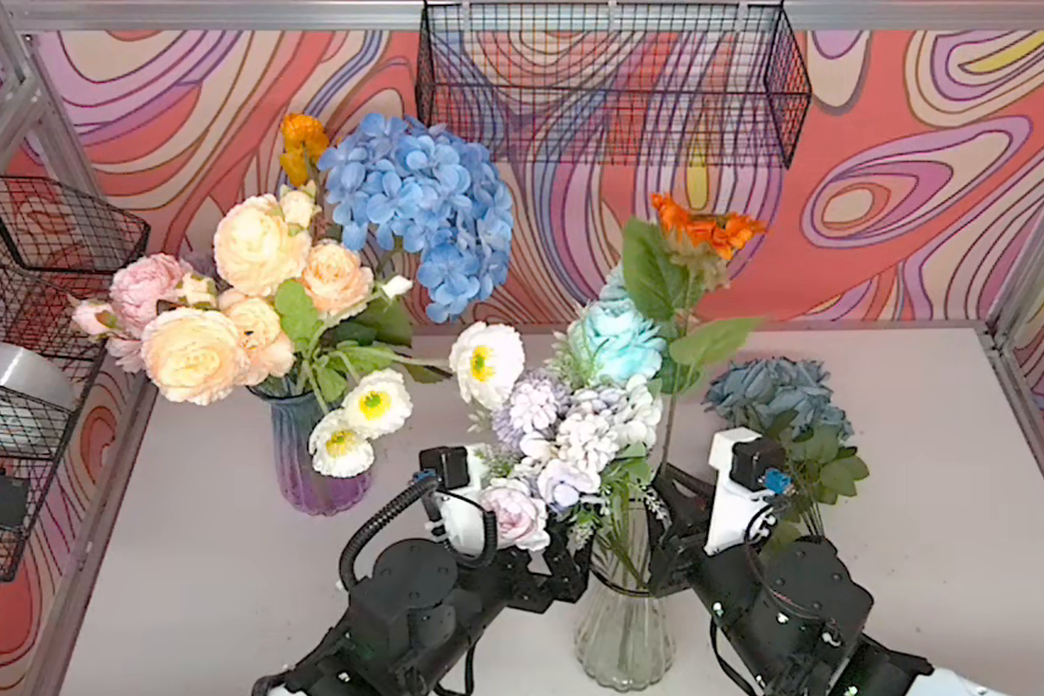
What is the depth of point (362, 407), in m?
0.62
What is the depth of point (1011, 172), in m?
1.11
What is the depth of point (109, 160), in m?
1.07
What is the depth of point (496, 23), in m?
0.92
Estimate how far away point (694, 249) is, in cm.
66.8
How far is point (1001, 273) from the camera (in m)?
1.24
